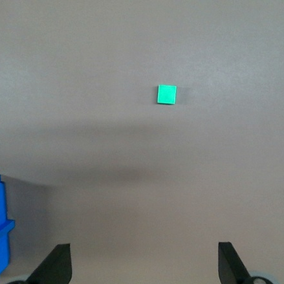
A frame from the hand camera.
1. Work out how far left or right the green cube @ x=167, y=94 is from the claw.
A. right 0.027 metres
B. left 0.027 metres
A
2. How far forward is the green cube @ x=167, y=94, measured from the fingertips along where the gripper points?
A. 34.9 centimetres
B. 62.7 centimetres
A
